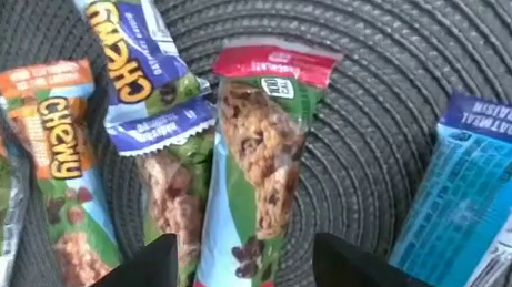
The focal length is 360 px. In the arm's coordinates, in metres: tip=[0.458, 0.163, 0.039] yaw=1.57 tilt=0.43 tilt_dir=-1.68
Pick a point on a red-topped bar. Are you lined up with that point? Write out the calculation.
Red-topped bar: at (247, 195)
Spot straight below the gripper: (254, 235)
Gap right in the image ≈ -0.003 m
Gap up in the image ≈ 0.014 m
Image right, in the arm's axes = (cos(yaw), sin(yaw)) = (cos(1.57), sin(1.57)) = (0.001, 1.000)
Image up, in the arm's axes = (-sin(yaw), cos(yaw)) = (-1.000, 0.001)
Move = gap right × image right + gap up × image up = -0.003 × (0.001, 1.000) + 0.014 × (-1.000, 0.001) = (-0.014, -0.003) m
Target = tip + move = (0.458, 0.163) + (-0.014, -0.003) = (0.444, 0.160) m
Distance to move = √((-0.014)² + (-0.003)²) = 0.014 m
Lined up (within 0.02 m)? 0.014 < 0.02, so yes
